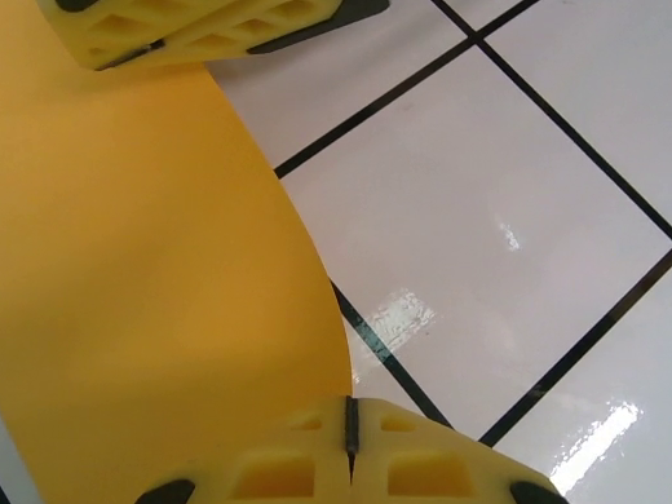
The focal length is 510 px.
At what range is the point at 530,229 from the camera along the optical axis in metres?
0.162

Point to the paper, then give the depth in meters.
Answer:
(128, 287), 0.137 meters

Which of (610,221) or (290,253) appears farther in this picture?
(610,221)

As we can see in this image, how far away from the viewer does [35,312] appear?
0.135m

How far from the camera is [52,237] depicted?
139 mm

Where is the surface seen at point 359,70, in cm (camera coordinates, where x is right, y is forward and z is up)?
(0.8, 17.5, 6.3)

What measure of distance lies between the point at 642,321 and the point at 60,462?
0.555ft

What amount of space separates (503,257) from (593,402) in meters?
0.049

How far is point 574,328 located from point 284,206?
3.72 inches

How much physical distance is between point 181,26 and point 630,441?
0.159m

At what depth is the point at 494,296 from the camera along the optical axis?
15.5cm

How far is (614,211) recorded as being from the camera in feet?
0.545

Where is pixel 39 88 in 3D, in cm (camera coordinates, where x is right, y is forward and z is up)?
(-8.7, 14.9, 4.8)

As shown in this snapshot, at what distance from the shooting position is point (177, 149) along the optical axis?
147 mm

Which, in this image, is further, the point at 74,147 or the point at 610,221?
the point at 610,221

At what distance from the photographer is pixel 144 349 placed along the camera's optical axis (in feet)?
0.439

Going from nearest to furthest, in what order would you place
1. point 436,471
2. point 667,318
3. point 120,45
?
point 436,471 < point 120,45 < point 667,318

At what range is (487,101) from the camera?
0.175 meters
